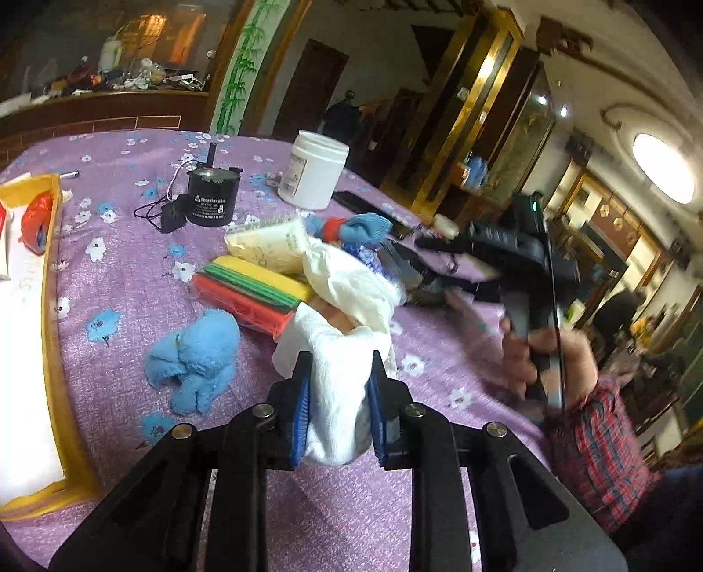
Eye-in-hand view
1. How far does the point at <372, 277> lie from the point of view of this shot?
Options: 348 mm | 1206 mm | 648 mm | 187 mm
187 mm
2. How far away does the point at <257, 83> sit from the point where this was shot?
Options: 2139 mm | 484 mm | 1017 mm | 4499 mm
1017 mm
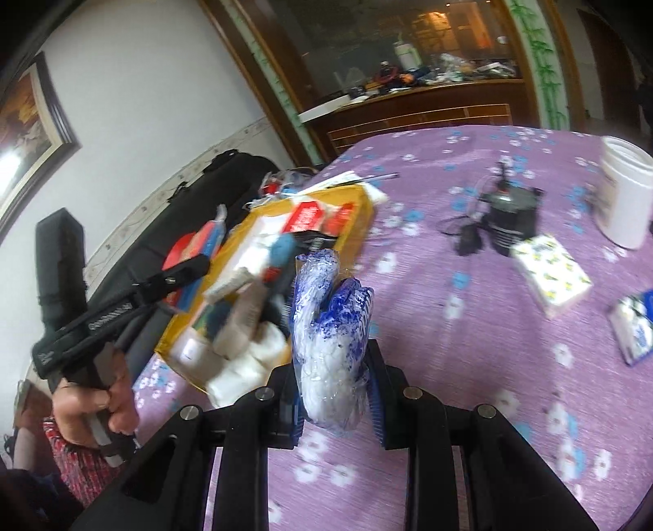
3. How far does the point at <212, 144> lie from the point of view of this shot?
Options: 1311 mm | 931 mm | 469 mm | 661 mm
1311 mm
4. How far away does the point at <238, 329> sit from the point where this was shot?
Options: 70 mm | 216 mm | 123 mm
216 mm
